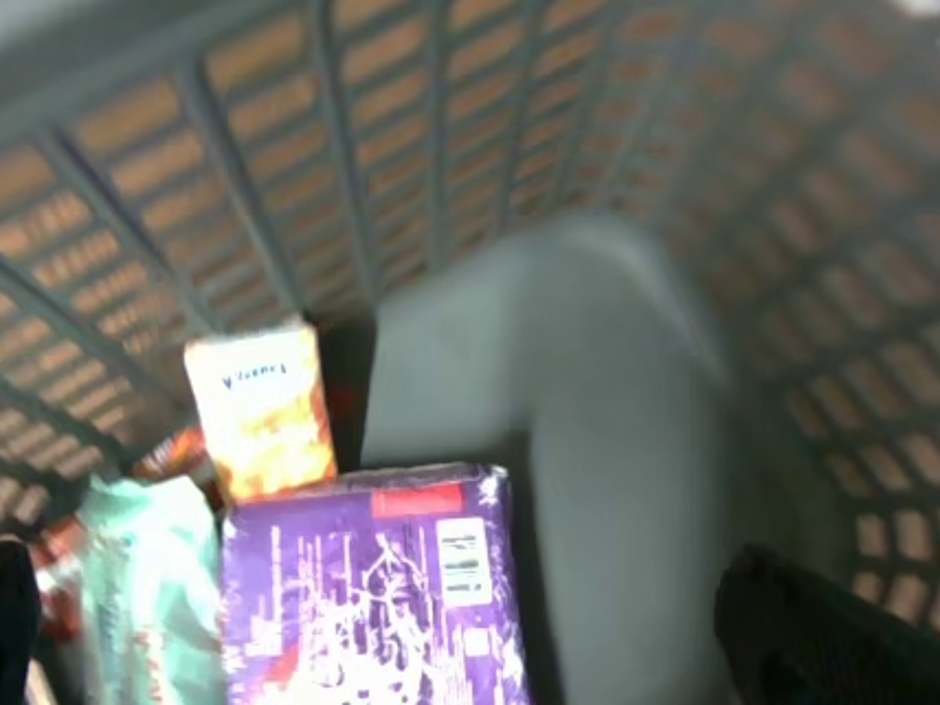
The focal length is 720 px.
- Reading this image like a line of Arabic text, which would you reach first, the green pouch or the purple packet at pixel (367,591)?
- The purple packet
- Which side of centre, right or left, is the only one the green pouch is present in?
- Left
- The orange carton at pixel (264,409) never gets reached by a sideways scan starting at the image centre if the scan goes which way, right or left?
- Right
